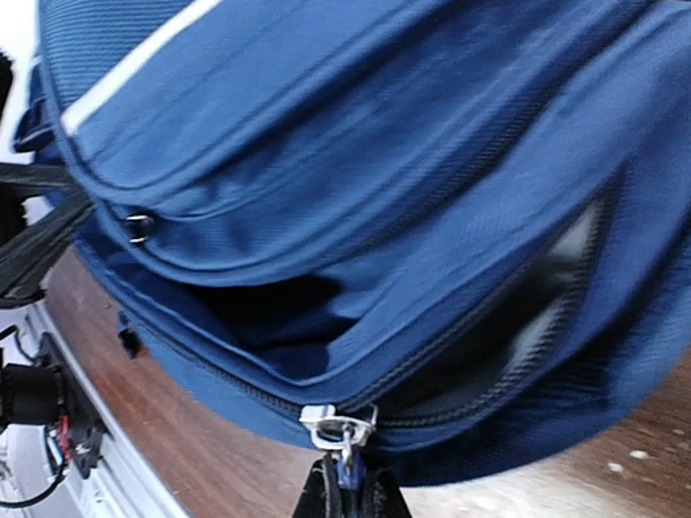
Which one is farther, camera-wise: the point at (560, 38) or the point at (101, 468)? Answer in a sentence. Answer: Comparing how far the point at (560, 38) and the point at (101, 468) are from the camera, the farther is the point at (101, 468).
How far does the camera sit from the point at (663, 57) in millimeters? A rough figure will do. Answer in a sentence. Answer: From the viewpoint of this photo, the point at (663, 57) is 76 mm away.
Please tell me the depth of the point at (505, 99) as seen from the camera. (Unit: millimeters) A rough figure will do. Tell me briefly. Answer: The point at (505, 99) is at a depth of 91 mm.
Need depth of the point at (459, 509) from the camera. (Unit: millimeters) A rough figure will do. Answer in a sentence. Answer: The point at (459, 509) appears at a camera distance of 163 mm.
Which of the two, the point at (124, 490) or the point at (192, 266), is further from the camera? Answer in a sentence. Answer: Comparing the point at (192, 266) and the point at (124, 490), the more distant object is the point at (124, 490).
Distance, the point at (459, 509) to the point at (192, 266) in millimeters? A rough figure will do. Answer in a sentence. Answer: The real-world distance between the point at (459, 509) and the point at (192, 266) is approximately 142 mm.
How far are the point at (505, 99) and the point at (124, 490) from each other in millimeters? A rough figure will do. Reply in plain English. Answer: Straight-line distance, the point at (505, 99) to the point at (124, 490): 375 mm.
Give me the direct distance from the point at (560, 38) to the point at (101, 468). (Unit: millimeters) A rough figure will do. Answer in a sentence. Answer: As the crow flies, the point at (560, 38) to the point at (101, 468) is 434 mm.
